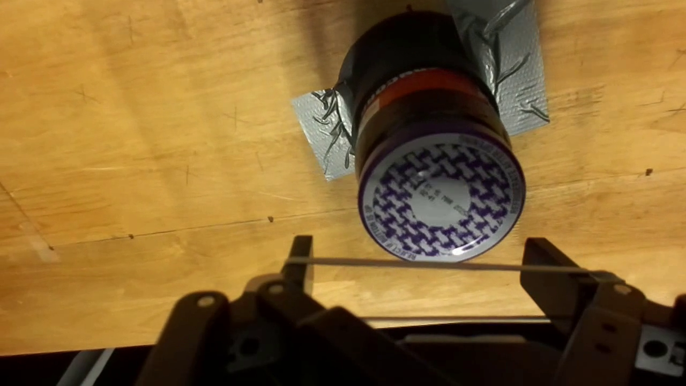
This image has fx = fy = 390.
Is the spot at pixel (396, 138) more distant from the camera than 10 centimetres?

yes

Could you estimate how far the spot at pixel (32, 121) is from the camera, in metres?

0.304 metres

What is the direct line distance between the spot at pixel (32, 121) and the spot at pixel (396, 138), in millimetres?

303 millimetres

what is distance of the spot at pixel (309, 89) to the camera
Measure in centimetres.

27.4 centimetres

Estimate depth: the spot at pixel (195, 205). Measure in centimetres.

33.7 centimetres

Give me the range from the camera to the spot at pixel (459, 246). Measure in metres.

0.170 metres

